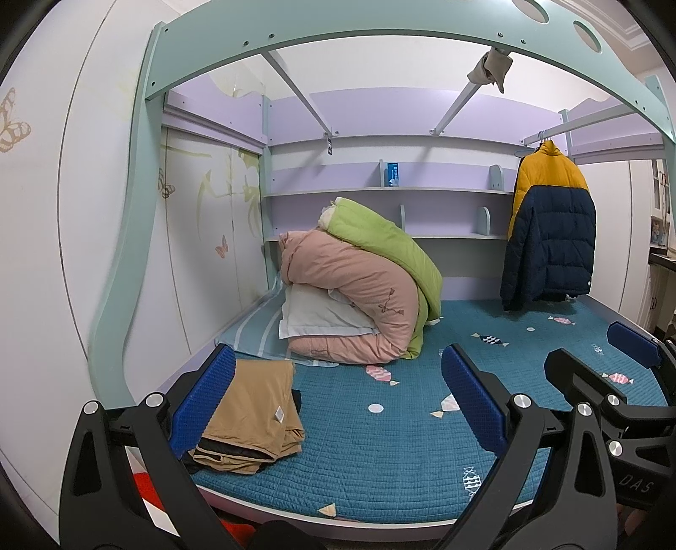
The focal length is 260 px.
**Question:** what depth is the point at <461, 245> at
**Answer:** 134.8 centimetres

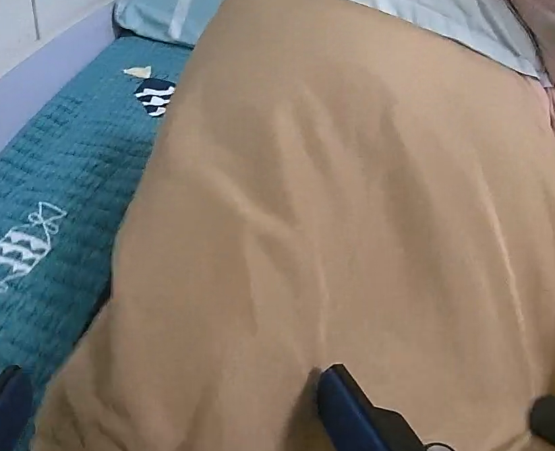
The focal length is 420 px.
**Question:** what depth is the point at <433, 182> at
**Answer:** 15.6 centimetres

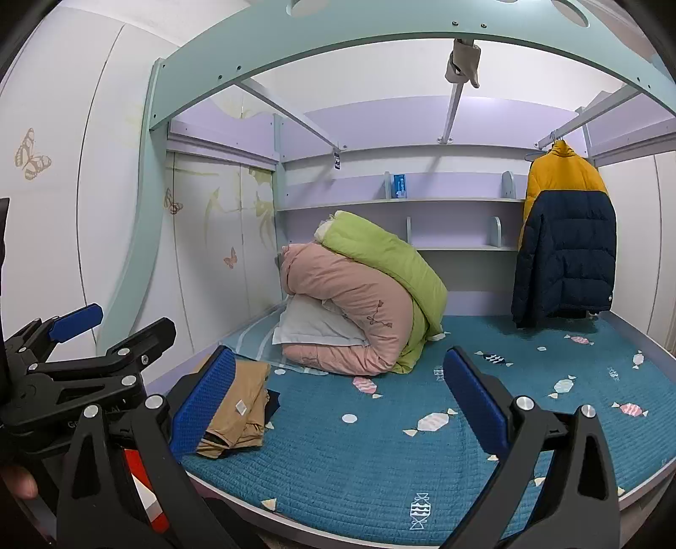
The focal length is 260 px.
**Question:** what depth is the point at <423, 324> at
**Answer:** 84.0 centimetres

